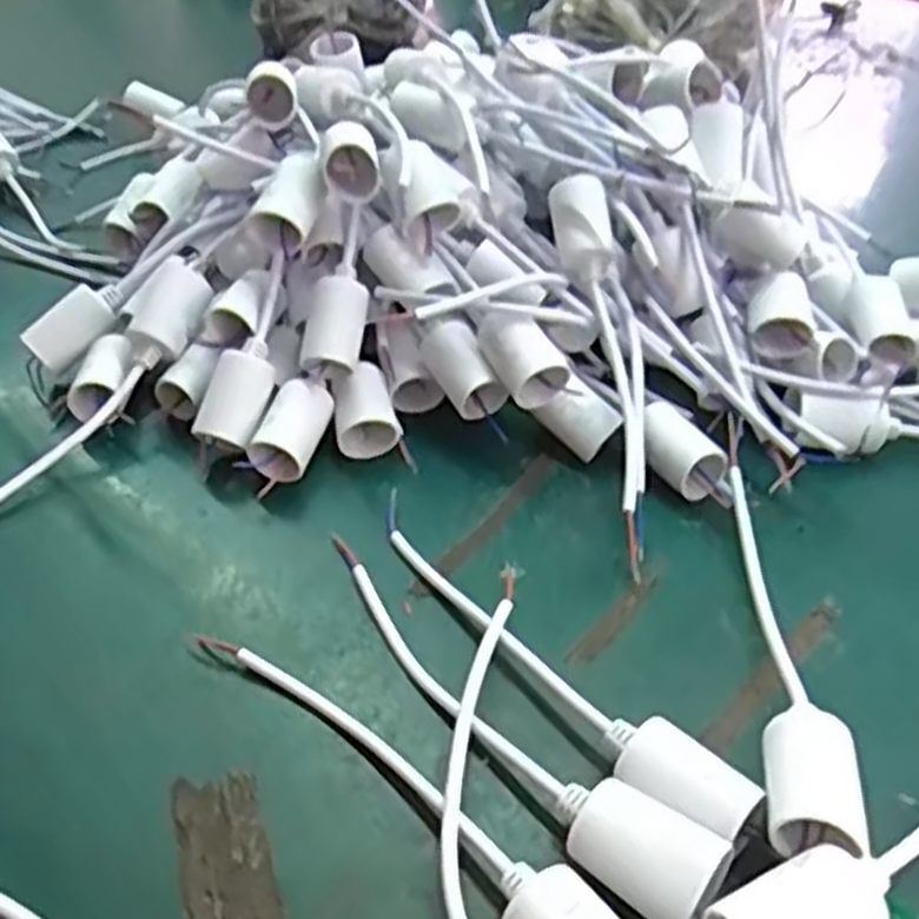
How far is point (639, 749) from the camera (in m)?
0.341
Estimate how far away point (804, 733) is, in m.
0.344
